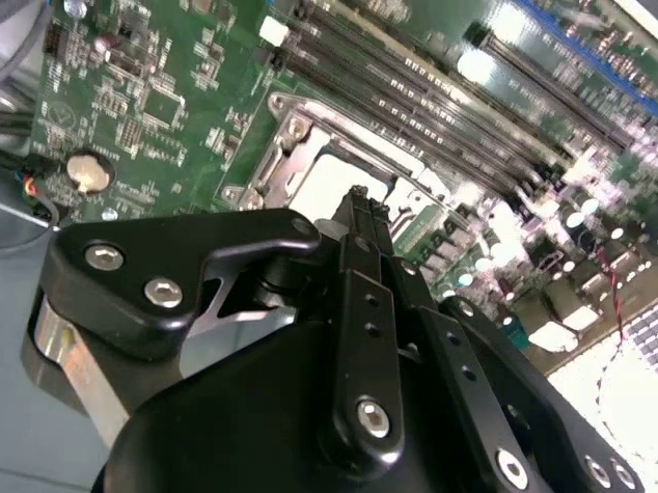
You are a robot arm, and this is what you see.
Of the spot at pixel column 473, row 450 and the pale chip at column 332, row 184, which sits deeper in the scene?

The pale chip at column 332, row 184.

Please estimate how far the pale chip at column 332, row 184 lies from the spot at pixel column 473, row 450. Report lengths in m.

0.152 m.

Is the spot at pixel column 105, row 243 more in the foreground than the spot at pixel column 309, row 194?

Yes.

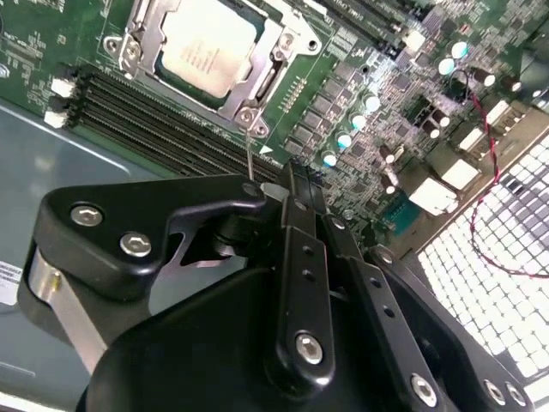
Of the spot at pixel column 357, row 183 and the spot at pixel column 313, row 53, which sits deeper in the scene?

The spot at pixel column 357, row 183.

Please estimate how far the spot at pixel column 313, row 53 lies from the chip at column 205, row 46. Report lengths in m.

0.057 m.

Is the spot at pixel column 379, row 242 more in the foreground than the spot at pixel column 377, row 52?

No.

